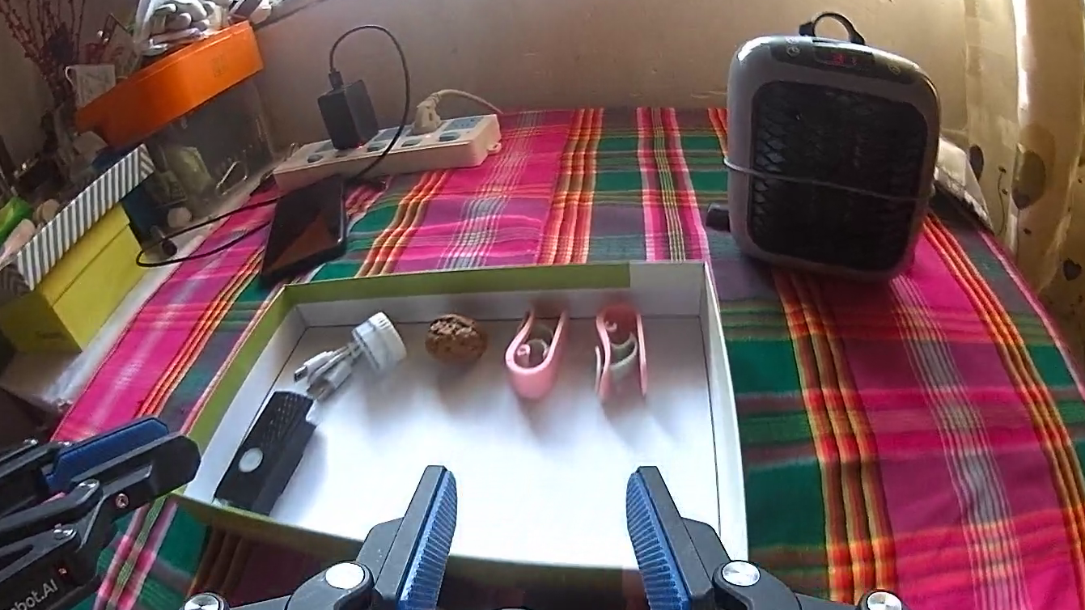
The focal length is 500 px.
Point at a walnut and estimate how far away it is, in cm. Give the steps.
Location: (457, 339)
Opposite edges: (428, 332), (486, 347)
Span in pixels = √((486 - 428)² + (347 - 332)²) = 60 px
True span ≈ 2.9 cm
Distance from the camera = focal length × true span / span in pixels = 500 × 2.9 / 60 = 24.2 cm
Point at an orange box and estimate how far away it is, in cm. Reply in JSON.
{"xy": [178, 83], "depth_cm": 38.9}
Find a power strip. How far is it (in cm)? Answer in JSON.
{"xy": [461, 141], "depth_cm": 41.6}
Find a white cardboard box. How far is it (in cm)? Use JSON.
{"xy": [542, 470], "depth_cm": 20.2}
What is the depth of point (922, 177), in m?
0.18
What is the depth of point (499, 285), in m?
0.25
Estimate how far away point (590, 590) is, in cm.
15.2
